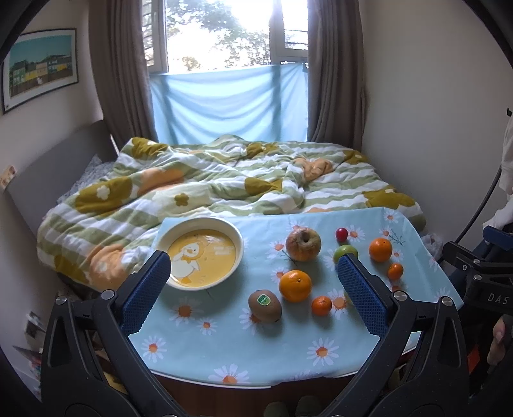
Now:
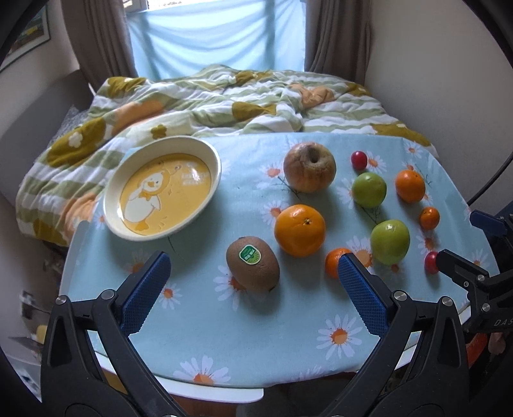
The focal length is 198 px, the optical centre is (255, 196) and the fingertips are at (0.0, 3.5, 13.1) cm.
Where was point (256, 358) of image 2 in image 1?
[267, 364]
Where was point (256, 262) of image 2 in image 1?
[268, 304]
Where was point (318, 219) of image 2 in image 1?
[306, 279]
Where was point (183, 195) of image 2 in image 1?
[216, 261]
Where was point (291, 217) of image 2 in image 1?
[289, 277]
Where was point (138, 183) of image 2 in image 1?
[179, 249]
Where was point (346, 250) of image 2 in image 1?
[326, 298]
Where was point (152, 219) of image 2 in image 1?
[193, 276]
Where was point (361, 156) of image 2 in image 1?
[343, 231]
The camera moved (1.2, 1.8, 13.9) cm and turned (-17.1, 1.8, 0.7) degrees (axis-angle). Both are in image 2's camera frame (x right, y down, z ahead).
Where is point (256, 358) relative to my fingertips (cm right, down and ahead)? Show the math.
In image 1: (267, 364)
Lens distortion: too large to triangulate
Depth ≈ 15.2 cm
Right of the camera ≈ 0.1 cm
Down from the camera ≈ 16.7 cm
Offset = (right, down, depth) − fingertips = (0.1, 16.7, 15.2) − (0.0, 3.5, 13.1) = (0.1, 13.2, 2.1) cm
Between the fingers? no
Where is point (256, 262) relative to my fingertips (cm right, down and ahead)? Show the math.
In image 1: (268, 304)
Lens distortion: too large to triangulate
Depth ≈ 18.7 cm
Right of the camera ≈ 0.1 cm
Down from the camera ≈ 6.5 cm
Offset = (right, down, depth) − fingertips = (0.1, 6.5, 18.7) − (0.0, 3.5, 13.1) = (0.1, 3.0, 5.6) cm
Between the fingers? no
